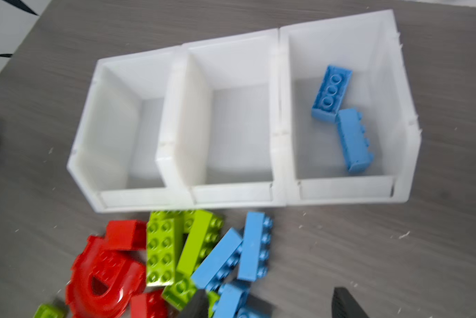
**If the lime brick located at 164,225 is the target, which direction of camera turn would correct the aim, left or right?**
Left.

**Which vertical line of a 3x3 composition grid lies closer to the lime brick located at 164,225: left or right?**
Left.

